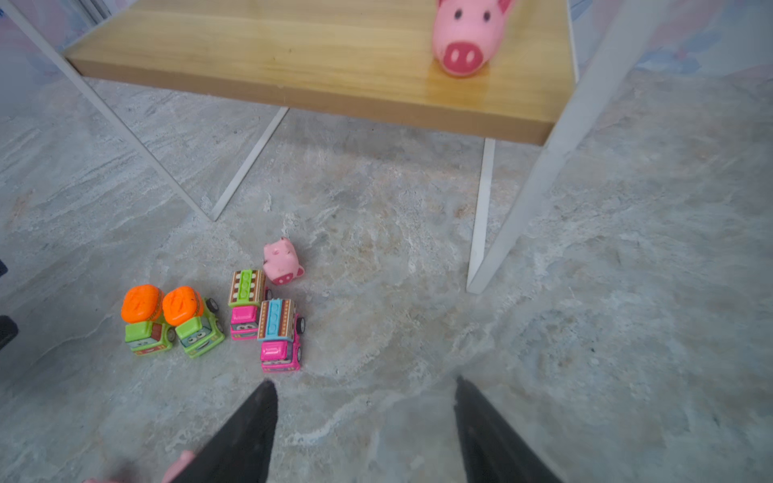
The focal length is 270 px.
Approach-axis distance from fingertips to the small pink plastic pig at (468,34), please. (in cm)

7.2 cm forward.

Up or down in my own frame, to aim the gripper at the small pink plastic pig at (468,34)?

Move up.

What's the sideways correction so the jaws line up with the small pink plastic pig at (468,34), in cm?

From here, 4.4 cm to the right.

